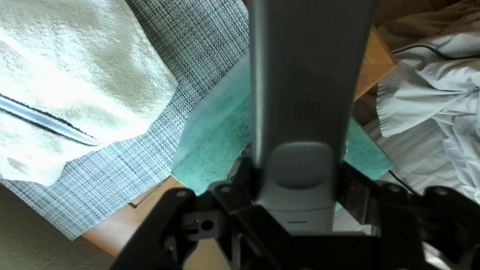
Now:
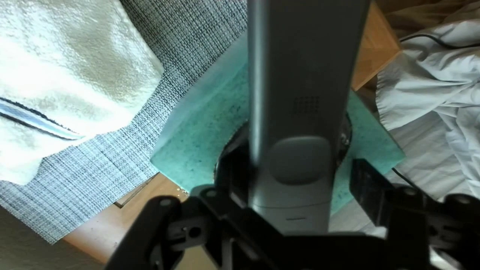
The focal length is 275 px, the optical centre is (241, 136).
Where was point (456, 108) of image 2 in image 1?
[453, 116]
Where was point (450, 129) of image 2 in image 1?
[447, 136]
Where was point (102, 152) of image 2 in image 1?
[119, 156]
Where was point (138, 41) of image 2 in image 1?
[155, 59]
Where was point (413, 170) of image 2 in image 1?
[411, 175]
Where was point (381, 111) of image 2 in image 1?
[381, 117]
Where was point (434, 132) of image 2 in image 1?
[431, 139]
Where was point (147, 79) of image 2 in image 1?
[163, 92]
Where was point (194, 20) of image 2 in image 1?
[205, 38]
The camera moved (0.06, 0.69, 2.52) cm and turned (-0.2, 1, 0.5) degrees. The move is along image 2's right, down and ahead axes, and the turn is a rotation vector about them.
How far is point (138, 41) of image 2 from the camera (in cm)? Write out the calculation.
Match in image 1: (155, 59)
Lens distortion: small
Without the rotation = (155, 59) rotated by (0.2, -1, -0.5) degrees = (149, 58)
Disparity in y = 58 − 41 = 17 px
Pixels from centre = 58 − 136 = -78 px
Depth = (focal length × move down − pixels from centre × move ahead) ÷ disparity = (275 × 0.69 − (-78) × 2.52) ÷ 17 = (189.75 − (-196.56)) ÷ 17 = 386.31 ÷ 17 = 22.7 cm
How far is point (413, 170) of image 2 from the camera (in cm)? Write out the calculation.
Match in image 1: (411, 175)
Lens distortion: small
Without the rotation = (411, 175) rotated by (0.2, -1, -0.5) degrees = (405, 172)
Disparity in x = 405 − 413 = -8 px, too small to triangulate
Depth by eye ≈ 46.6 cm
